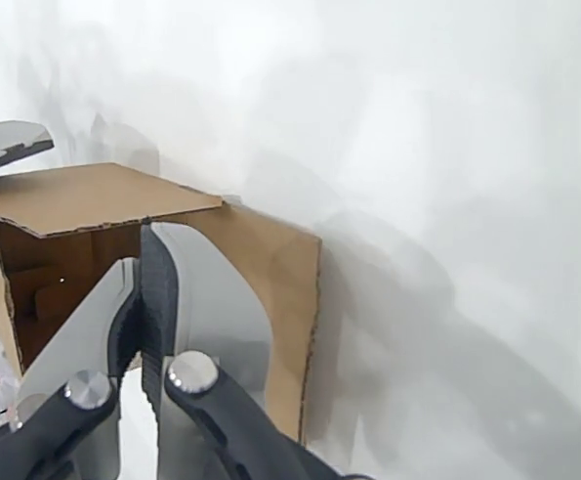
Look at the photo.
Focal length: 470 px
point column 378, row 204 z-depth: 12.2 centimeters
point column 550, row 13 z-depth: 8.7 centimeters
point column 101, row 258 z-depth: 20.9 centimeters
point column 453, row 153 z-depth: 10.5 centimeters
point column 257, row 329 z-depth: 9.9 centimeters
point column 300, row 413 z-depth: 15.2 centimeters
